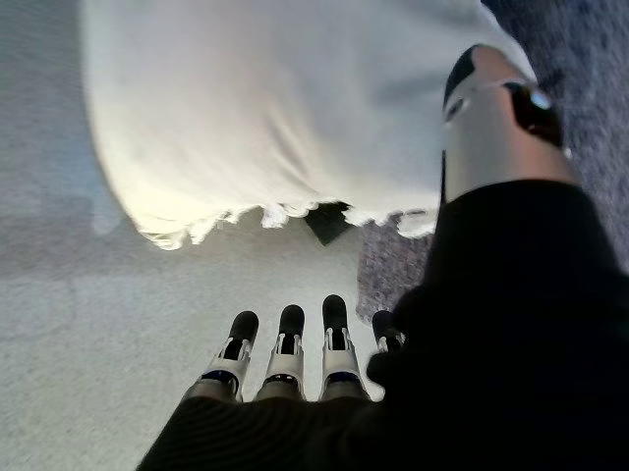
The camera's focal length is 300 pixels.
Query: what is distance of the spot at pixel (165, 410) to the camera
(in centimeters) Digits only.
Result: 39.5
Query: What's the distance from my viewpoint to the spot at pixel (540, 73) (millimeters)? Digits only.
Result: 149
